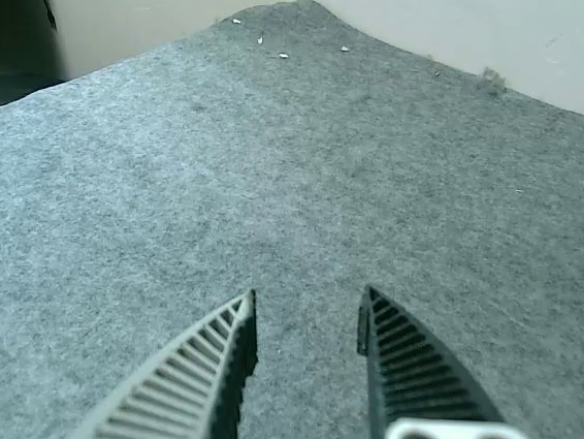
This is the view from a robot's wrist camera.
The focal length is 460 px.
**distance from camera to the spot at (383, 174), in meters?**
about 0.313 m

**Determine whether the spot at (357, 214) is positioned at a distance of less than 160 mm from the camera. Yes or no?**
no

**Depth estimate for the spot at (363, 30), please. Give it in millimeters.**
about 455 mm

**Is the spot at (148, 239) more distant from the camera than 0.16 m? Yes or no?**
yes

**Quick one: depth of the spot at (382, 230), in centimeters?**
about 28.2 cm

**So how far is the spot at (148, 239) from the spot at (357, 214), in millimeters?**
about 127 mm

